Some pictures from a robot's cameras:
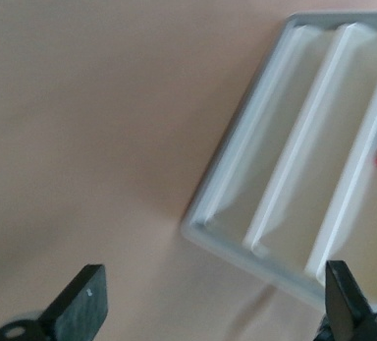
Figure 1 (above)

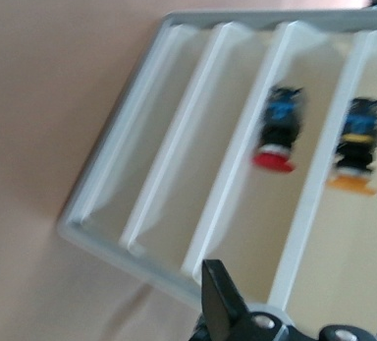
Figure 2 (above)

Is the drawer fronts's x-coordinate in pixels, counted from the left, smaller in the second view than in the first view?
yes

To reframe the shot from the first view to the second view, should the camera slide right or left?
right

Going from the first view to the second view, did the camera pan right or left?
right

